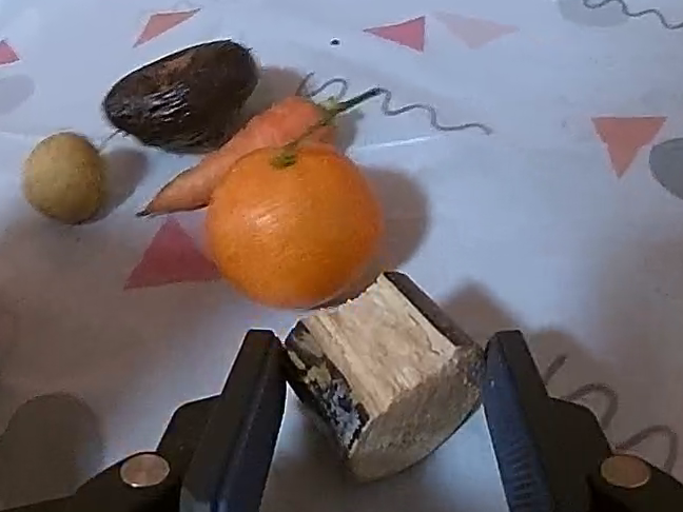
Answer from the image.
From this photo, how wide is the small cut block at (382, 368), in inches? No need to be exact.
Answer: About 1in
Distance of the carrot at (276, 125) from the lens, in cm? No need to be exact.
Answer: About 18cm
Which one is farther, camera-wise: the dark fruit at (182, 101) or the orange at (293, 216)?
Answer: The dark fruit
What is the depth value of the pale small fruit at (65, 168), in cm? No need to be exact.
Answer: About 17cm
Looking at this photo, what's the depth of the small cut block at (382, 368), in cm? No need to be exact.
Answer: About 10cm
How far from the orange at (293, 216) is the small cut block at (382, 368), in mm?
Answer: About 41mm
